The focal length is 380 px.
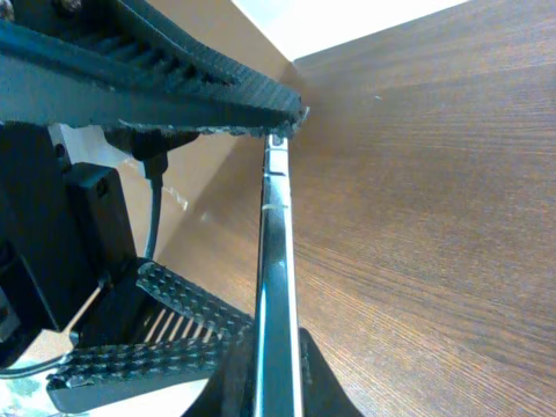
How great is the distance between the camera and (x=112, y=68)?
7.1cm

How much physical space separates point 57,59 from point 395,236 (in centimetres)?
34.7

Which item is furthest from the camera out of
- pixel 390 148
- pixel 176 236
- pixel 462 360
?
pixel 176 236

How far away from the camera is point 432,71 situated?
47.7cm

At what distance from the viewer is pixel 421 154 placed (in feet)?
1.34

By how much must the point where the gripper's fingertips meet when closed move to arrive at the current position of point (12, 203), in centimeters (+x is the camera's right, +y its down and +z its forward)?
(-7.6, -3.6, 1.1)

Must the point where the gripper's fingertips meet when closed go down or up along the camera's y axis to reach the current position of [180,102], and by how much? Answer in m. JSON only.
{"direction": "up", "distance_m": 0.055}

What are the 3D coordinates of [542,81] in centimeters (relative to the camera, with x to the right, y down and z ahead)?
(24.9, -11.9, 34.9)

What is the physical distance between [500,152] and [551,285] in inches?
5.37

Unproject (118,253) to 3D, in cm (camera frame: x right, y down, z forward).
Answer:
(-6.9, 1.9, 16.2)

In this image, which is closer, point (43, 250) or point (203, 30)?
point (43, 250)

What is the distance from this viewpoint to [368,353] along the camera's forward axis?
32.0 centimetres

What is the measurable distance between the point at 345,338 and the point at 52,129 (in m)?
0.30

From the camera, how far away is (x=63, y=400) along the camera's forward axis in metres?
0.13

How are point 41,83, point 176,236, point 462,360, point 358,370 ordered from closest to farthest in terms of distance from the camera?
point 41,83 < point 462,360 < point 358,370 < point 176,236

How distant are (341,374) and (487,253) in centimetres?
15.9

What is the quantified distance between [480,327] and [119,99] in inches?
11.24

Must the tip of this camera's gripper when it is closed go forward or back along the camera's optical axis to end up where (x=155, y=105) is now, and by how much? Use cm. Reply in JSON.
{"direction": "back", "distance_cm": 2.3}

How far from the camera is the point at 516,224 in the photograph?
0.957ft

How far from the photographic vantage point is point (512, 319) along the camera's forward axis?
25.7 cm

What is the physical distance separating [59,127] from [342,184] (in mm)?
382

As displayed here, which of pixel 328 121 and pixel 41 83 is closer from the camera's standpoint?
pixel 41 83

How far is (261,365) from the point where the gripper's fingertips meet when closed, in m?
0.03

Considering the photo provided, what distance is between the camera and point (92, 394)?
0.422 ft

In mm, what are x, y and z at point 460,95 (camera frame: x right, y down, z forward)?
(204, -126, 416)

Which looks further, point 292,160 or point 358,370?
point 292,160

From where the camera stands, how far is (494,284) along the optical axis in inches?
10.97
